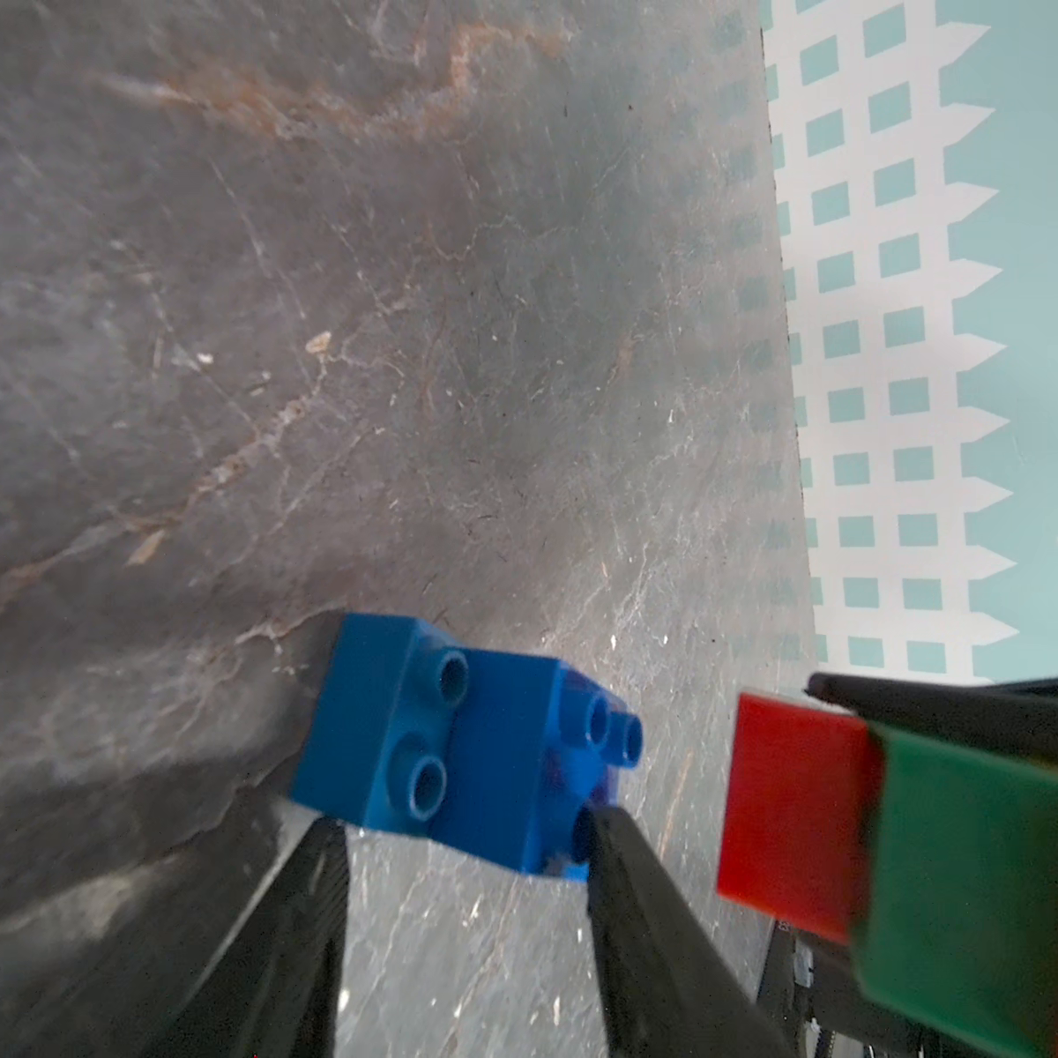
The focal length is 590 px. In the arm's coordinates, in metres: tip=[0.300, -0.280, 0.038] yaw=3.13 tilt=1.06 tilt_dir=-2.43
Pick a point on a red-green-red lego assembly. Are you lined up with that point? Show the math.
Red-green-red lego assembly: pixel (964, 881)
Spot straight below the gripper: (461, 847)
Offset right in the image ≈ 0.028 m
Offset up in the image ≈ 0.001 m
Image right, in the arm's axes = (cos(yaw), sin(yaw)) = (cos(3.13), sin(3.13)) = (-1.000, 0.012)
Image up, in the arm's axes = (-sin(yaw), cos(yaw)) = (-0.012, -1.000)
Move = offset right × image right + offset up × image up = 0.028 × (-1.000, 0.012) + 0.001 × (-0.012, -1.000) = (-0.028, -0.001) m
New position = tip + move = (0.300, -0.280) + (-0.028, -0.001) = (0.272, -0.281) m
Length of the move = √((-0.028)² + (-0.001)²) = 0.028 m
Lined up (within 0.02 m)? 0.028 ≥ 0.02, so no
